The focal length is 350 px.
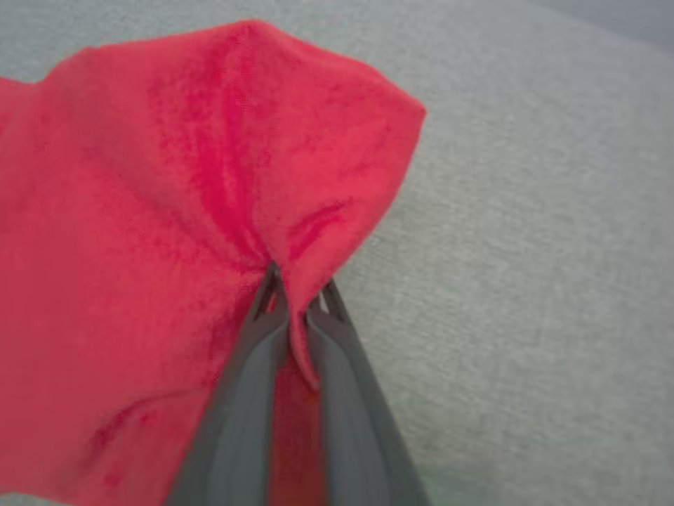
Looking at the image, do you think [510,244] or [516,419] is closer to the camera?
[516,419]

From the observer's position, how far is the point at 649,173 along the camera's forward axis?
0.186m

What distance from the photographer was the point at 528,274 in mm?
154

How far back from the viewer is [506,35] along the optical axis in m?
0.215

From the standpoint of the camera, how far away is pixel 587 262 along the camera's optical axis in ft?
0.526

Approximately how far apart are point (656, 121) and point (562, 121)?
0.062 meters

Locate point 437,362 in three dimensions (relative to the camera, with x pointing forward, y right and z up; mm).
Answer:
(137, 38, -42)

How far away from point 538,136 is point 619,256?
0.068m

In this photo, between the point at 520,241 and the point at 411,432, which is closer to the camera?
the point at 411,432

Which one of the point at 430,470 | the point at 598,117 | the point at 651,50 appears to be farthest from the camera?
the point at 651,50

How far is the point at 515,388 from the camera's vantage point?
0.138 m

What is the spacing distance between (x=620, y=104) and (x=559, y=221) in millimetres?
99

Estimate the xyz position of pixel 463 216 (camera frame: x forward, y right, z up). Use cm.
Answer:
(15.9, 5.6, 1.6)

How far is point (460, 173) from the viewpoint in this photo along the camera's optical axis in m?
0.167

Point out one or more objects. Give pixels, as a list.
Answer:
- red garment (98, 245)

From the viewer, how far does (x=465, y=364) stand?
138 millimetres

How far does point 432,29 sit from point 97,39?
0.191 meters

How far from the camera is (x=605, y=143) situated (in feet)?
0.618
